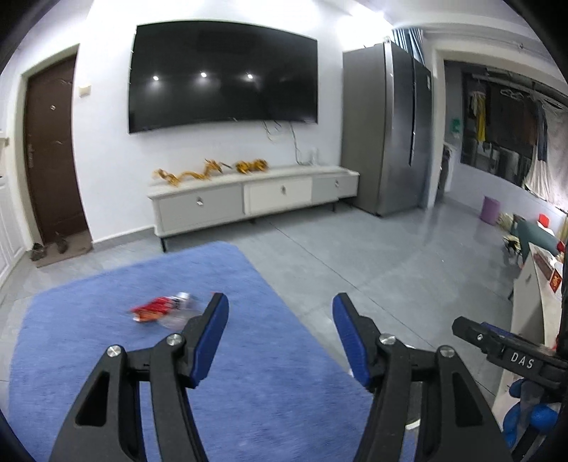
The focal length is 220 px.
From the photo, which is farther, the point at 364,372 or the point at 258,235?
the point at 258,235

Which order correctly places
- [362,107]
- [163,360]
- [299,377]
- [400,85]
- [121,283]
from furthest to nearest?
[362,107] > [400,85] > [121,283] > [299,377] > [163,360]

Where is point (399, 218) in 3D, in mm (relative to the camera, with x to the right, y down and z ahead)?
(1215, -214, 2011)

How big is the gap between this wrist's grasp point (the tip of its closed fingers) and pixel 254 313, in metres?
0.206

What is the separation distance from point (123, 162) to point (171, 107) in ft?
1.660

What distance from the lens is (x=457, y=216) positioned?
2247 millimetres

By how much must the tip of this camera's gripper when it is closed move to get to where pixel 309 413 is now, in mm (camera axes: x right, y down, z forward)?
(30, 153, 49)

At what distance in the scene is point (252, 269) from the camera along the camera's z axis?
418 millimetres

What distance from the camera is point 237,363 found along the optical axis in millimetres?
239

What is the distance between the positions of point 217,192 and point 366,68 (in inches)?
70.94

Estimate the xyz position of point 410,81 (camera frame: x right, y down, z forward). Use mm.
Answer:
(1264, -1540, 1420)

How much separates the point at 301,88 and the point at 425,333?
6.414 ft

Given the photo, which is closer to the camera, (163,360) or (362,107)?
(163,360)

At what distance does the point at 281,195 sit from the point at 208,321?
63.84 inches

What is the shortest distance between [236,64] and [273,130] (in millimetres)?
663

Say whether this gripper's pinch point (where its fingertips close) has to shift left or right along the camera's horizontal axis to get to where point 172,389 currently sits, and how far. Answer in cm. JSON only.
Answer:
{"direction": "left", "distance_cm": 3.5}

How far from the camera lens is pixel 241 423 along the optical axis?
0.168 metres

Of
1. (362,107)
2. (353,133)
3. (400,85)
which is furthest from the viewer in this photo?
(353,133)

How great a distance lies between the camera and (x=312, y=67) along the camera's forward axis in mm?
1492

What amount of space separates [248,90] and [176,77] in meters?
0.556

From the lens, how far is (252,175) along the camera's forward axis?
5.065ft

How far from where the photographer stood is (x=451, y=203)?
2.863m

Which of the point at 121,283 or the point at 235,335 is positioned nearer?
the point at 235,335

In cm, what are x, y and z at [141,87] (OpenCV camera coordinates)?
(-92.6, -100.2, 95.6)

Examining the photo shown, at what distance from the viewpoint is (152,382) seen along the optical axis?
52 mm

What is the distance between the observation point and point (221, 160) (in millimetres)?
1570

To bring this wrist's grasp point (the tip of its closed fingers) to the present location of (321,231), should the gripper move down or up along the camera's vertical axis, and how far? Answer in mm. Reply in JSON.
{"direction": "up", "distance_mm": 94}
